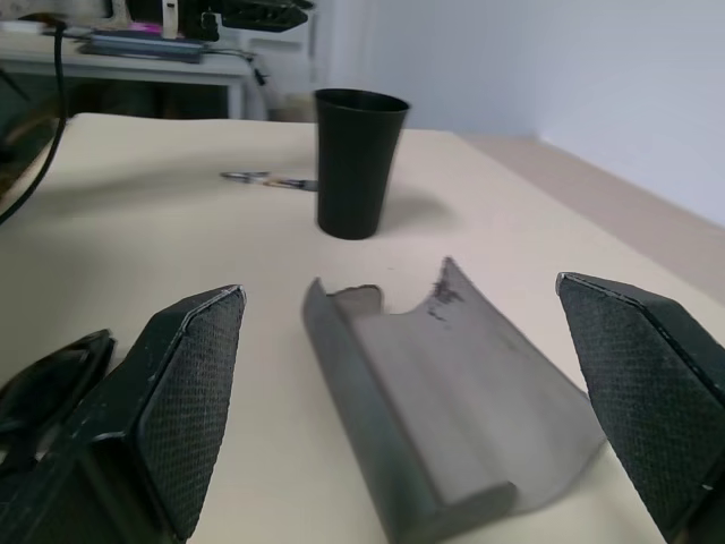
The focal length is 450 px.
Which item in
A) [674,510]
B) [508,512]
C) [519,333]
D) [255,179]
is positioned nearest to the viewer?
[674,510]

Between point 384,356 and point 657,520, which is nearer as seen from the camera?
point 657,520

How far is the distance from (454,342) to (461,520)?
0.396 ft

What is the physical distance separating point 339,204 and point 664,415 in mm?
336

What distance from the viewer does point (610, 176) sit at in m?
0.698

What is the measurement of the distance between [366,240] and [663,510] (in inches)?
13.85

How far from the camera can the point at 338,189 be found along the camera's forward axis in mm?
380

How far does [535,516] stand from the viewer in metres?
0.202

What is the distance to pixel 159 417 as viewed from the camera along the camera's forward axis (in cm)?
6.0

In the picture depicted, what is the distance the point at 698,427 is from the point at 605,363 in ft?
0.072

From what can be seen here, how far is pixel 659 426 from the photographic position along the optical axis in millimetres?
68

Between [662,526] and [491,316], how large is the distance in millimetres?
209

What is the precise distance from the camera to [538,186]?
23.99 inches

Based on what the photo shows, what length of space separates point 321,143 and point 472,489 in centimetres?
27.4

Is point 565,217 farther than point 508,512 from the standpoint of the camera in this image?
Yes

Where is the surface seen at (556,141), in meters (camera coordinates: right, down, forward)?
(0.354, -0.231, 0.810)

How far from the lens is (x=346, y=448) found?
0.221 metres

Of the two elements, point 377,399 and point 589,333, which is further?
point 377,399

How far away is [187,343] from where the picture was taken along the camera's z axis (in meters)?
0.071

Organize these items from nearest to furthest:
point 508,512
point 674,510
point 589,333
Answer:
point 674,510, point 589,333, point 508,512

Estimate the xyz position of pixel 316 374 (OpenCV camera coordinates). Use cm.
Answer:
(-2.5, 6.1, 26.2)

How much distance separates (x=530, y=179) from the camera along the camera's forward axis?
63.0 cm

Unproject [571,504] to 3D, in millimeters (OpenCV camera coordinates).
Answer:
(99, 111, 209)
